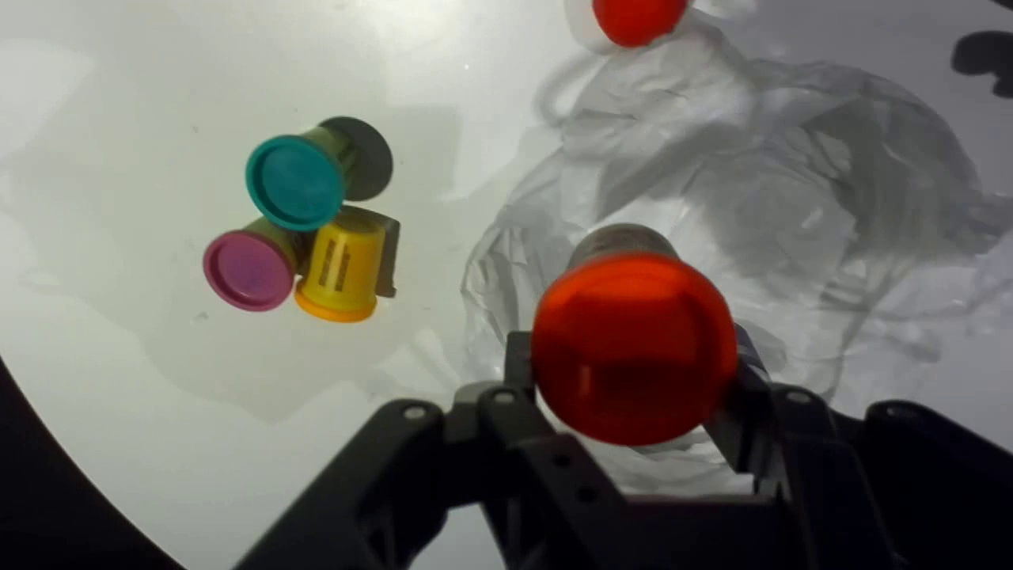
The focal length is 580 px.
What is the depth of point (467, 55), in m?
0.315
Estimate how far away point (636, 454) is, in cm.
42.4
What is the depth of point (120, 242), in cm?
39.7
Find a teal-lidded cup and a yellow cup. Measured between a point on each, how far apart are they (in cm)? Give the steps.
Teal-lidded cup: pixel (301, 167), depth ≈ 30.2 cm
Yellow cup: pixel (335, 291), depth ≈ 34.4 cm
Offset across the image ≈ 6.5 cm
Depth offset = 34.4 - 30.2 = 4.2 cm
Distance = √(offset across the image² + depth offset²) = √(6.5² + 4.2²) = 7.7 cm
